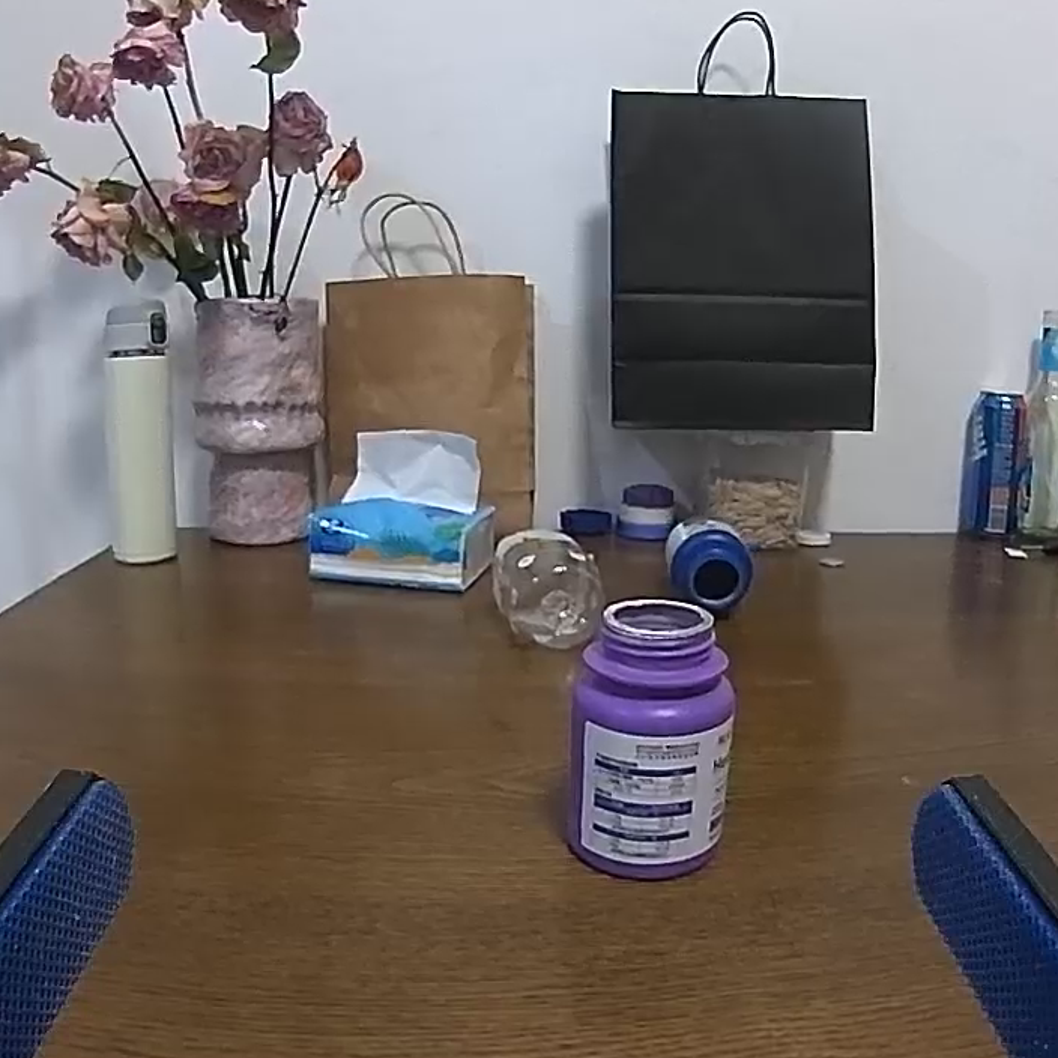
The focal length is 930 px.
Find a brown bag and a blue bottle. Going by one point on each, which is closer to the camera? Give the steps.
Brown bag: at (430, 395), depth ≈ 88.9 cm
Blue bottle: at (710, 565), depth ≈ 66.6 cm
Depths: 66.6 < 88.9
Answer: blue bottle
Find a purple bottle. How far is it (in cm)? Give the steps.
Location: (652, 743)
Opposite edges: (570, 736), (732, 742)
Span in pixels = sqrt((732 - 570)^2 + (742 - 736)^2) = 162 px
Physical span ≈ 6.0 cm
Depth = focal length * physical span / span in pixels = 930 * 6.0 / 162 = 34.4 cm
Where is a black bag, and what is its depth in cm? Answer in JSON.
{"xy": [741, 262], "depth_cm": 80.8}
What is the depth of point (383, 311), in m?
0.89
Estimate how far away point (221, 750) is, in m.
0.43
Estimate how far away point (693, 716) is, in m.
0.32
